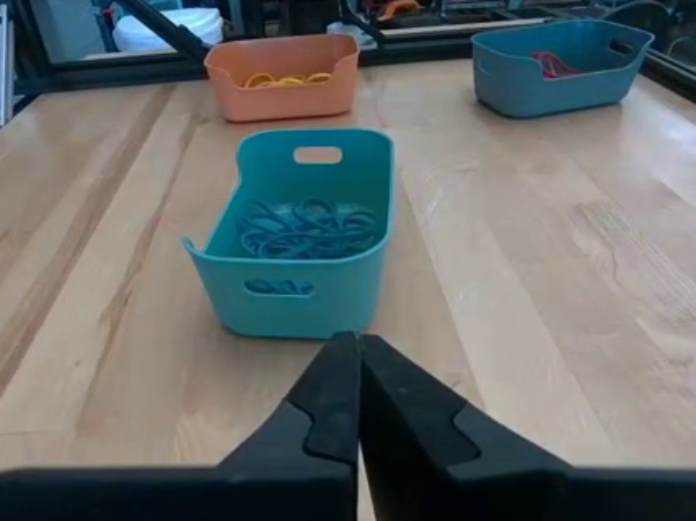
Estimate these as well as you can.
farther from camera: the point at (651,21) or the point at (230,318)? point at (651,21)
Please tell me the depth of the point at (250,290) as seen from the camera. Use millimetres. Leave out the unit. 246
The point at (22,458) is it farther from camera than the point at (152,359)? No
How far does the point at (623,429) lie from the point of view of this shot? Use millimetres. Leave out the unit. 235
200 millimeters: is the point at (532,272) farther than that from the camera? Yes
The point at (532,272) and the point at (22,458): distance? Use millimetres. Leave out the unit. 287
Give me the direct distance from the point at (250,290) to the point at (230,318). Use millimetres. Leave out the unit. 27
